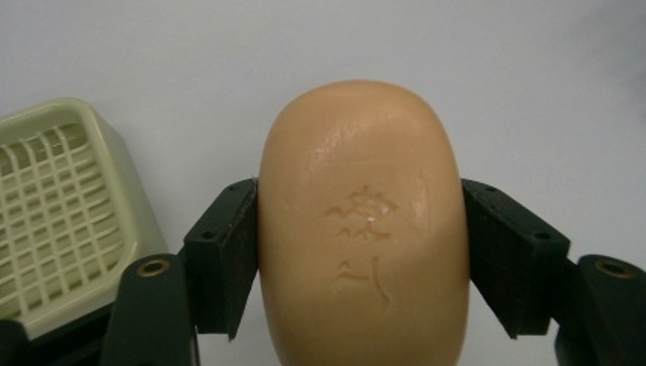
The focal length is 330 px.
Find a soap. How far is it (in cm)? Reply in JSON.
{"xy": [364, 247], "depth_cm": 7.5}
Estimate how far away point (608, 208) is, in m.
0.205
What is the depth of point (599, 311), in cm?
5.3
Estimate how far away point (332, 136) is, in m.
0.079
